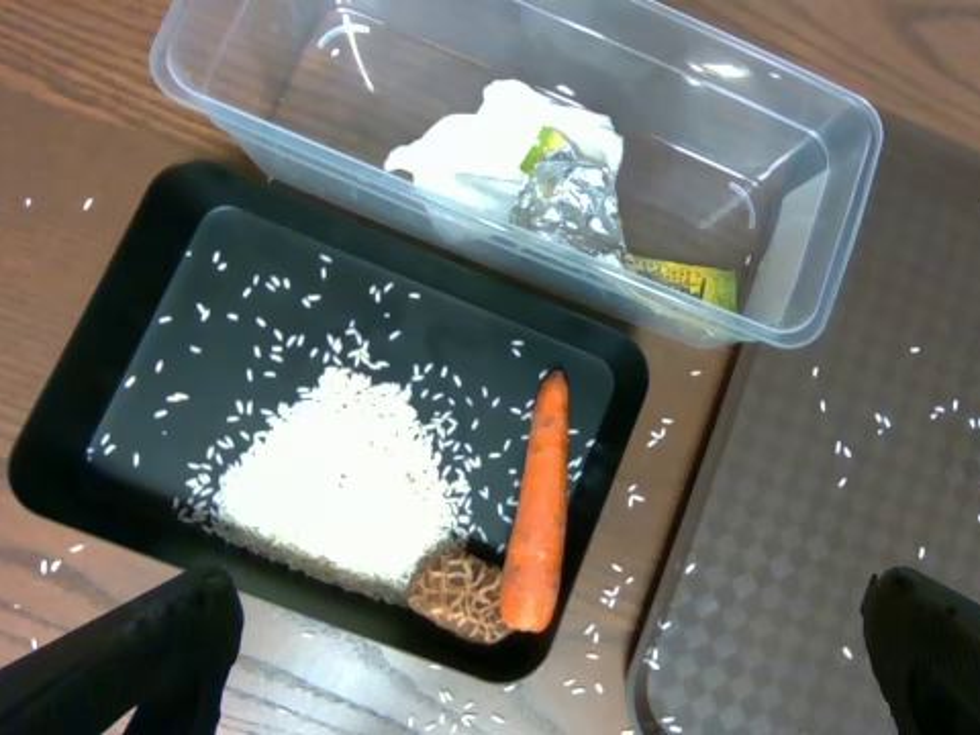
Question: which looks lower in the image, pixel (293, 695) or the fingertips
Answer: pixel (293, 695)

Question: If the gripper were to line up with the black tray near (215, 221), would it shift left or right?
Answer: left

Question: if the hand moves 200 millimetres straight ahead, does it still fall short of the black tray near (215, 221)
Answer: yes

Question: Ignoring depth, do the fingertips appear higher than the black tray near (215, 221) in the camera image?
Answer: no

